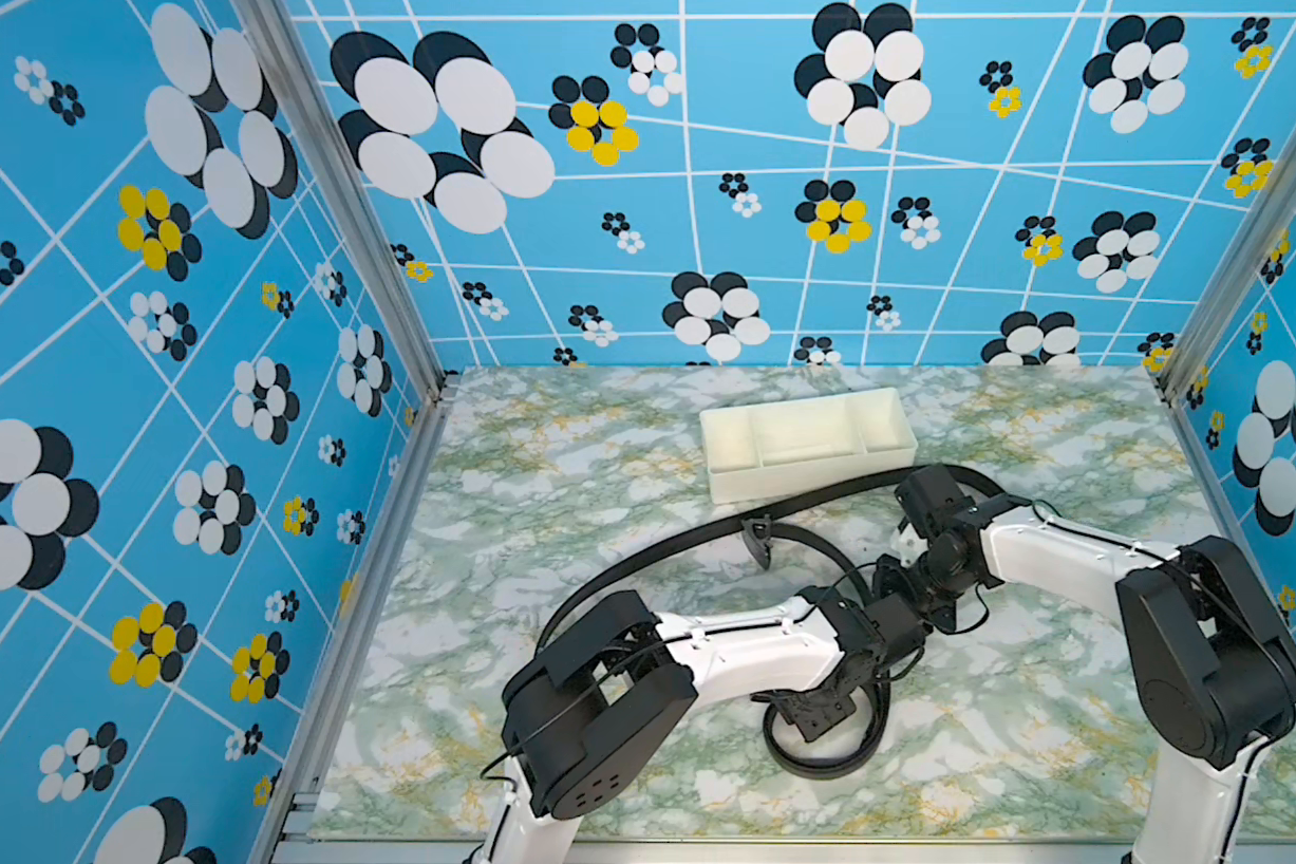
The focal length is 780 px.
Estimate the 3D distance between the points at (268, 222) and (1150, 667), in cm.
97.3
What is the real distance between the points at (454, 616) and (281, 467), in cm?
26.7
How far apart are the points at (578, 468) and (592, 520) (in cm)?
9.8
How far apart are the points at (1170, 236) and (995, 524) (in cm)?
62.4
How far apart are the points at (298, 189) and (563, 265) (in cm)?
33.1
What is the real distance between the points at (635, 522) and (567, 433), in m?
0.201
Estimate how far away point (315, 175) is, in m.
0.956
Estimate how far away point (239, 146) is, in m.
0.818
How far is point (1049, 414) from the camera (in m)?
1.188
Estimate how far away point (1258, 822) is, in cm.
82.0
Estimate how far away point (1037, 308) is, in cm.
117.5
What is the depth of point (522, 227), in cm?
106.0
